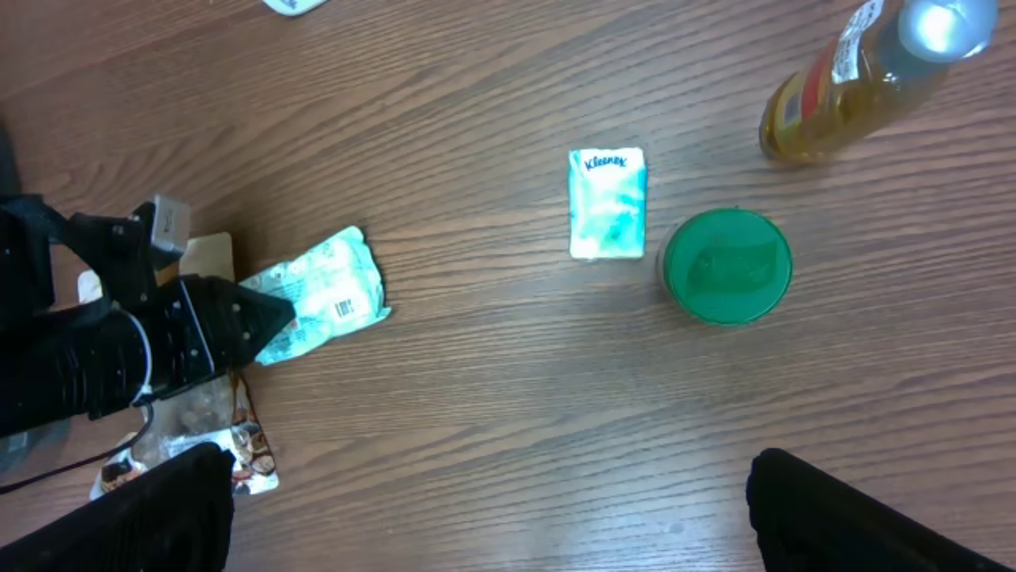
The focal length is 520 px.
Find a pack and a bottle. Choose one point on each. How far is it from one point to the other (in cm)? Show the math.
Pack: at (326, 294), depth ≈ 40.8 cm
Bottle: at (840, 88), depth ≈ 23.5 cm
Offset across the image ≈ 31.2 cm
Depth offset = 40.8 − 23.5 = 17.3 cm
Straight-line distance = √(offset across the image² + depth offset²) = √(31.2² + 17.3²) = 35.7 cm
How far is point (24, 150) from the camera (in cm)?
49.3
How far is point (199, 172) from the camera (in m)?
0.452
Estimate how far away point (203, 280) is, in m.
0.331
